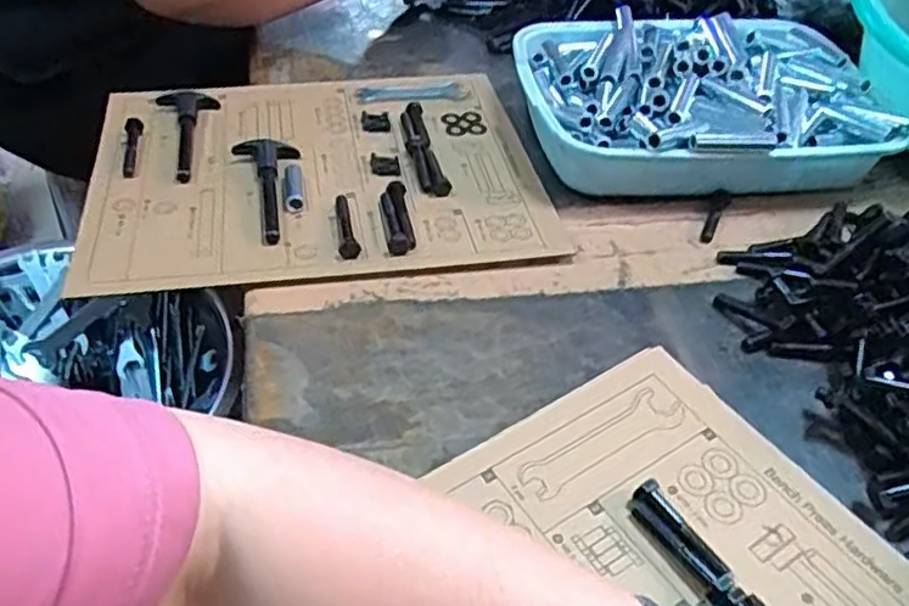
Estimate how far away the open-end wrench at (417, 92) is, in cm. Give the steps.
Edge pixels: (354, 94), (466, 88)
True size across the view ≈ 11.4 cm
Size in the image = √((466 − 354)² + (94 − 88)²) = 112 px
Focal length ≈ 760 px
Distance from the camera = focal length × true size ÷ size in the image = 760 × 11.4 ÷ 112 = 77.4 cm
